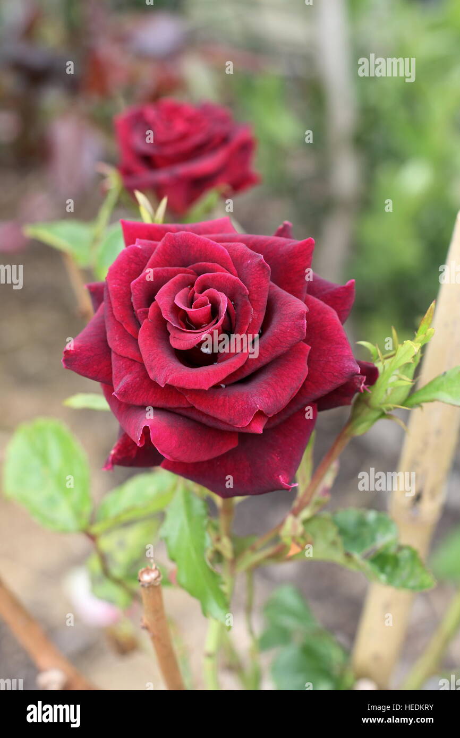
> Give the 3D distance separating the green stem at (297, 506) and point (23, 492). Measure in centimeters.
The vector from the green stem at (297, 506) to point (23, 492) has a length of 15.0 centimetres.
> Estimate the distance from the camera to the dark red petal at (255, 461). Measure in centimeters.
Measured from the camera, the dark red petal at (255, 461) is 27.3 centimetres away.
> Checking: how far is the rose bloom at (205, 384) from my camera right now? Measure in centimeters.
From the lens, the rose bloom at (205, 384) is about 25.9 centimetres away.
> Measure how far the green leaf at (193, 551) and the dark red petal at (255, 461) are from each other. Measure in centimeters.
Going straight from the green leaf at (193, 551) to the dark red petal at (255, 461) covers 5.7 centimetres.
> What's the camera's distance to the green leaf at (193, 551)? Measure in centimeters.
From the viewpoint of this photo, the green leaf at (193, 551) is 31.3 centimetres away.
